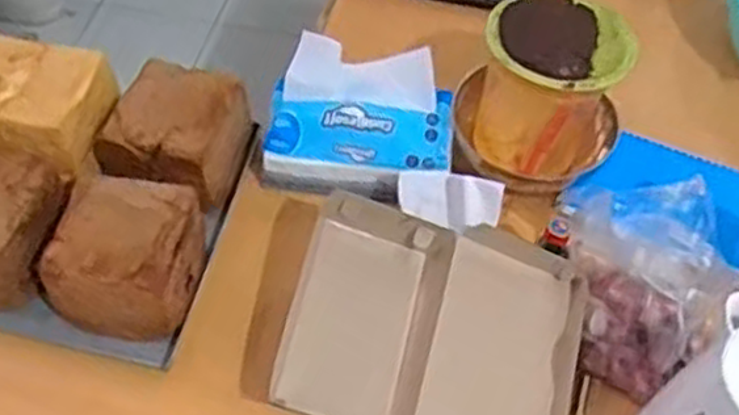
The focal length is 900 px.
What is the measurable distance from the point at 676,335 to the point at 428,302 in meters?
0.220

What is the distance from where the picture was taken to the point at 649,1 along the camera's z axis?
3.573 ft

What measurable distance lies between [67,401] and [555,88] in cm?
51.8

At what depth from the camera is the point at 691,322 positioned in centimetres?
80.9

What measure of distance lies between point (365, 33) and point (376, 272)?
0.372m

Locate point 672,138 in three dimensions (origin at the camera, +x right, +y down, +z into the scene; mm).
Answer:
(326, -74, 978)

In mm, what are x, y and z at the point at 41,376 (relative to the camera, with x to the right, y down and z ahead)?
(-297, 153, 808)

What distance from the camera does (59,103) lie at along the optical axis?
2.927 feet

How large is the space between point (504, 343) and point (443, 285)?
7.5 centimetres

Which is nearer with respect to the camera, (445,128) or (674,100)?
(445,128)

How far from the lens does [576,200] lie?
84.8cm

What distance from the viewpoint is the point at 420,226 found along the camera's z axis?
32.97 inches

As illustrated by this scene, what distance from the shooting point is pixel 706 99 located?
101.8 centimetres

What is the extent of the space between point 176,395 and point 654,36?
667 millimetres

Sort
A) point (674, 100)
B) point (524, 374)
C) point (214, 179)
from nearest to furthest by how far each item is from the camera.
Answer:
point (524, 374), point (214, 179), point (674, 100)

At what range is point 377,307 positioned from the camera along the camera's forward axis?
2.715 feet

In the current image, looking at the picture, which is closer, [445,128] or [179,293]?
[179,293]

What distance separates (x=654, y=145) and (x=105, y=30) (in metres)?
1.536

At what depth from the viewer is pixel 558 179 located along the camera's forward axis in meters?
0.923

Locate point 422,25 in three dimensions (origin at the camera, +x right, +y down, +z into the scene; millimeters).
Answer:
(65, -224, 1113)

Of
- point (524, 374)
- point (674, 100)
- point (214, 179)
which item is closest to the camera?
point (524, 374)

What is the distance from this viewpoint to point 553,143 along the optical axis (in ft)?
2.947
